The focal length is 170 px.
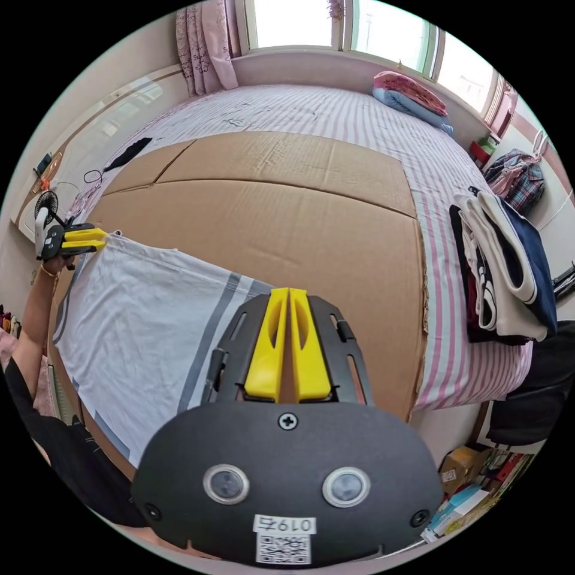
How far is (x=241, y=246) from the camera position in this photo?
11.62 inches

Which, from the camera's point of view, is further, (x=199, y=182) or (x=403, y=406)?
(x=199, y=182)

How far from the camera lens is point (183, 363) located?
22.9 centimetres

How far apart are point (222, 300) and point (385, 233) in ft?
1.120

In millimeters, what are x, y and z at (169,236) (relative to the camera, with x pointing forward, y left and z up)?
(313, 270, 125)

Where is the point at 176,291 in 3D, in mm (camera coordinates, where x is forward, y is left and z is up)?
(269, 207, 0)

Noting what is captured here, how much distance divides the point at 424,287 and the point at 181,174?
28.27 inches

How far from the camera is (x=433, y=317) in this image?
0.254 m

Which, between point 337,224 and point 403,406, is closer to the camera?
point 403,406

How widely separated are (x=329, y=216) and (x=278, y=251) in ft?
0.437

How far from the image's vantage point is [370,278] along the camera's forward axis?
275 mm

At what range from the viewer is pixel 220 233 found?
0.307 meters

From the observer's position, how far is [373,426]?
41 mm

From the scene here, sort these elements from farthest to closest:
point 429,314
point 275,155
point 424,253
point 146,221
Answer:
point 275,155, point 146,221, point 424,253, point 429,314

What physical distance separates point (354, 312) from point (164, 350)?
33.1 centimetres

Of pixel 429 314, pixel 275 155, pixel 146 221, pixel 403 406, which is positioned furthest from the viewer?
pixel 275 155

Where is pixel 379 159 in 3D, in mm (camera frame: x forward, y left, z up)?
(402, -297, 431)

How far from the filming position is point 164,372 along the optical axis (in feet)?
0.731

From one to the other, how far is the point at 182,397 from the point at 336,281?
32.4 cm

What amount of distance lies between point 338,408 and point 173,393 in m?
0.299

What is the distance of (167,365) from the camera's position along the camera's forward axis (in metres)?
0.227

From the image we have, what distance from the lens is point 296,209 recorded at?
1.059 ft
